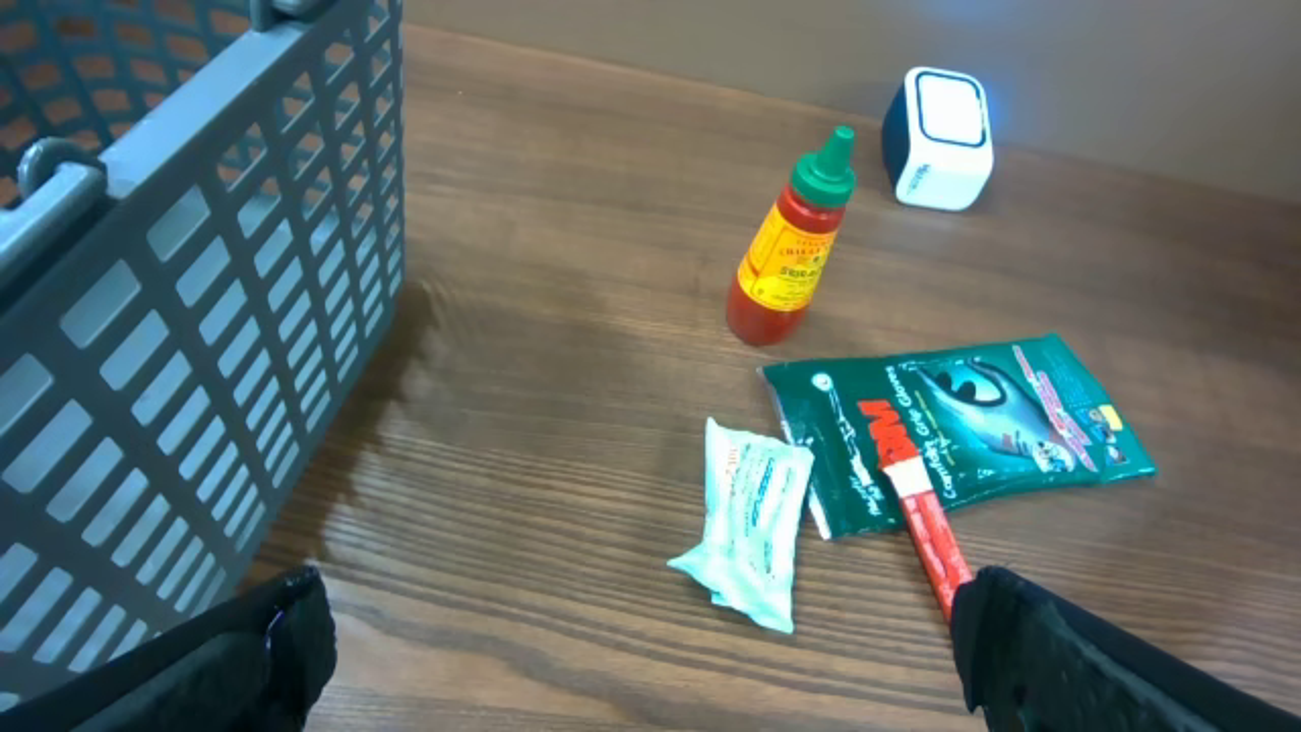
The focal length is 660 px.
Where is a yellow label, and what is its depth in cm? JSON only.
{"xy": [783, 263], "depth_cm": 46.2}
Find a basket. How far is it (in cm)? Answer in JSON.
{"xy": [200, 112], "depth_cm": 18.8}
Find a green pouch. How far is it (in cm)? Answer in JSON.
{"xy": [1019, 430], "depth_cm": 50.6}
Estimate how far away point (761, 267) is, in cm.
47.6
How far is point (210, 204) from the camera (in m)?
0.216
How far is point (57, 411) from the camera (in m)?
0.182
